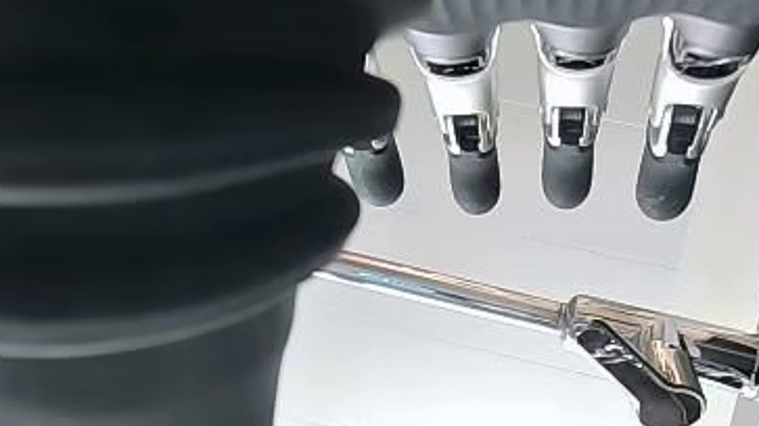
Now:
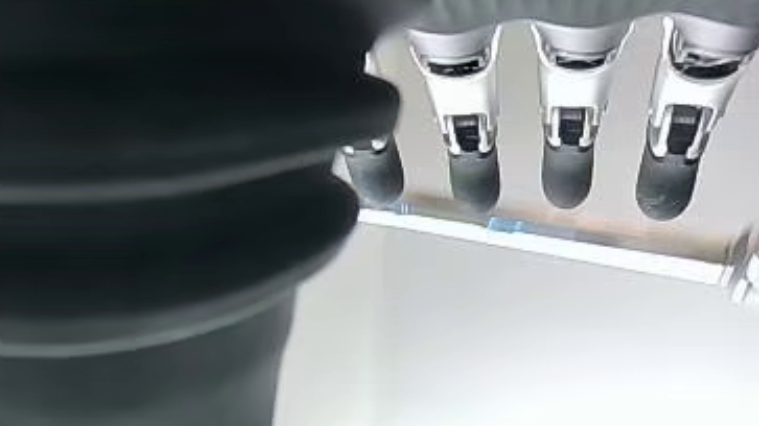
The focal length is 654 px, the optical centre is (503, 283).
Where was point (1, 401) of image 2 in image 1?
on the gripper
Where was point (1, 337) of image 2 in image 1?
on the gripper
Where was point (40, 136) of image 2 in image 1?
on the gripper
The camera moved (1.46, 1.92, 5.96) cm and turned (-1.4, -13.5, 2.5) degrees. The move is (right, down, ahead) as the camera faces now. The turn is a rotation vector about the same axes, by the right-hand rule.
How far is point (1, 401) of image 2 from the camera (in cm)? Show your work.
Match in image 1: it moves with the camera, so can't triangulate
Estimated depth ≈ 5.4 cm
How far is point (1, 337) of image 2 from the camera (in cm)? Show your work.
Match in image 1: it moves with the camera, so can't triangulate
Estimated depth ≈ 4.8 cm
